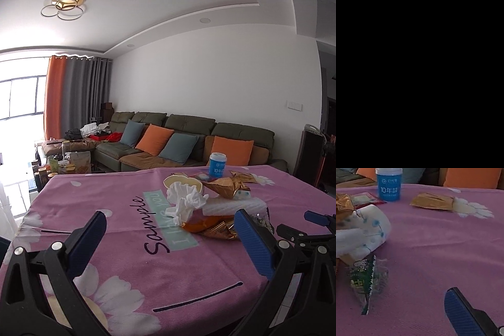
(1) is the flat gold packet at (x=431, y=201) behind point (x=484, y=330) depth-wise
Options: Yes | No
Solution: Yes
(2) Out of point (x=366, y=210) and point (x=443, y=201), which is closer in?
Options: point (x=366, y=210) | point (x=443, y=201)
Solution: point (x=366, y=210)
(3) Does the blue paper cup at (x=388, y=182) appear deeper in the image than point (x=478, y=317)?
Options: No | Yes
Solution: Yes
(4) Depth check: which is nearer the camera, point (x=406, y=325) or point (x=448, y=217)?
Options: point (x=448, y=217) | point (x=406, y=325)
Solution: point (x=406, y=325)
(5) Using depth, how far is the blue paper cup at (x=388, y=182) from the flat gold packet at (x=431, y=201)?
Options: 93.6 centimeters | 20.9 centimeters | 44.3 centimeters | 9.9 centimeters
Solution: 9.9 centimeters
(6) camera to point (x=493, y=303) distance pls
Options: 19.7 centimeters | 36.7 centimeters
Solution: 19.7 centimeters
